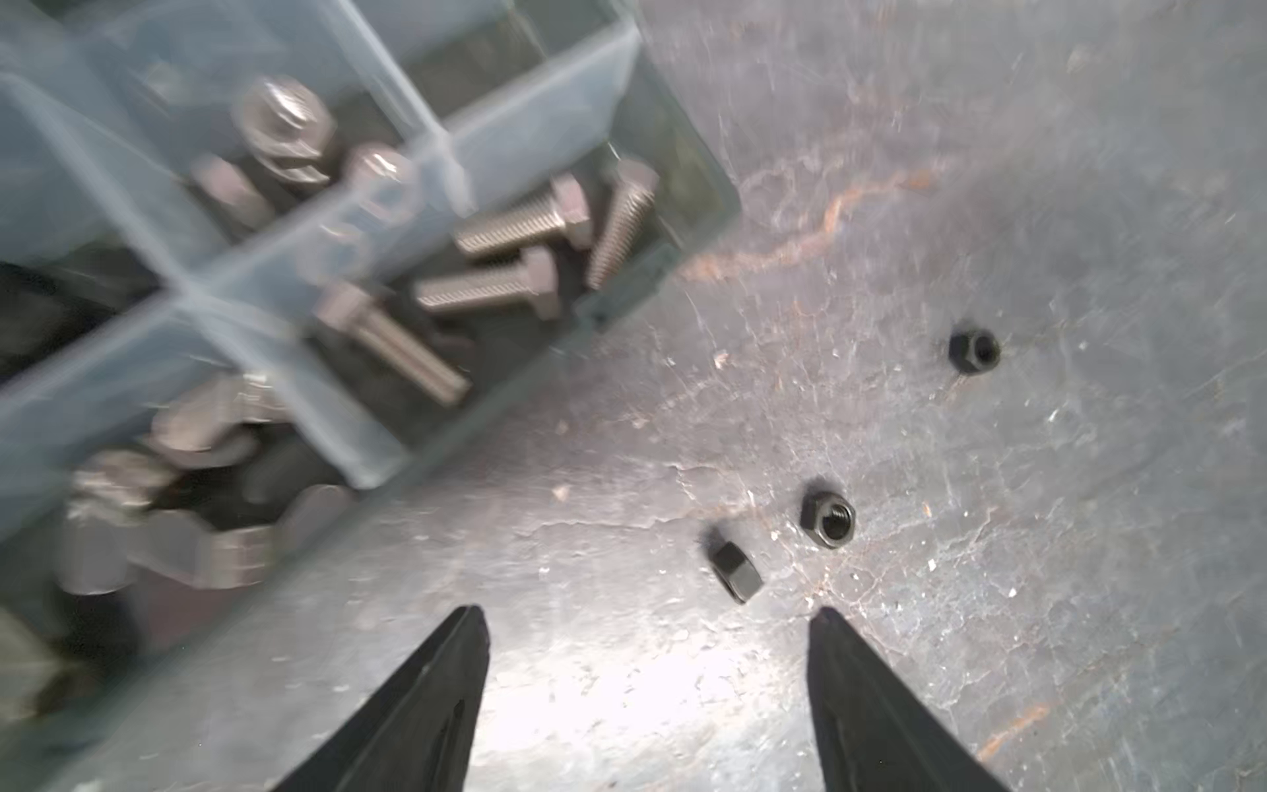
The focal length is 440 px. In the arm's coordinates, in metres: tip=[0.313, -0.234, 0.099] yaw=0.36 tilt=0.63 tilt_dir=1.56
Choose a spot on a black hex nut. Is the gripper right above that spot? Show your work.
Black hex nut: pixel (732, 565)
Where the gripper would land: (581, 543)
Error right in the image ≈ 0.058 m
Error up in the image ≈ -0.007 m
Image right, in the arm's axes = (cos(yaw), sin(yaw)) = (cos(0.36), sin(0.36)) = (0.936, 0.352)
Image up, in the arm's axes = (-sin(yaw), cos(yaw)) = (-0.352, 0.936)
Move = error right × image right + error up × image up = 0.058 × (0.936, 0.352) + (-0.007) × (-0.352, 0.936) = (0.057, 0.014) m
Target = tip + move = (0.313, -0.234) + (0.057, 0.014) = (0.370, -0.220) m
Distance to move = √(0.057² + 0.014²) = 0.059 m
Lined up (within 0.02 m)? 0.059 ≥ 0.02, so no
